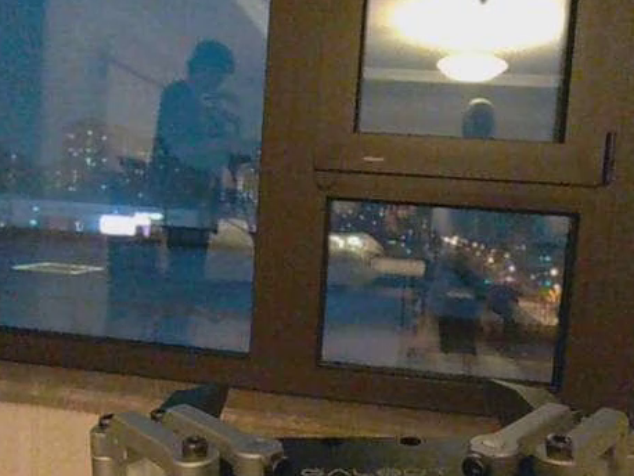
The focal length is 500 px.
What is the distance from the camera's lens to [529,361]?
0.746 metres

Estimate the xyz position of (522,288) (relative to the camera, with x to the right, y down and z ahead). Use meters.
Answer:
(0.305, 0.075, 0.745)

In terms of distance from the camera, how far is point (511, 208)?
725 mm

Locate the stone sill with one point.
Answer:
(11, 383)

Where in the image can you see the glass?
(94,133)

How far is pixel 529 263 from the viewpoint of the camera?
0.743m

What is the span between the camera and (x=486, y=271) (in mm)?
750

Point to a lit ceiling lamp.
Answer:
(474, 64)

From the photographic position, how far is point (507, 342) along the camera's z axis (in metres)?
0.751

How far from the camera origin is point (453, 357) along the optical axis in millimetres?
742

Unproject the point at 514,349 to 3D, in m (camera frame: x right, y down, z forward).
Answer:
(0.296, 0.168, 0.751)

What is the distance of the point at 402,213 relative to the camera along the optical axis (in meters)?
0.765

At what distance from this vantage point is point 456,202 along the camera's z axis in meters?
0.739
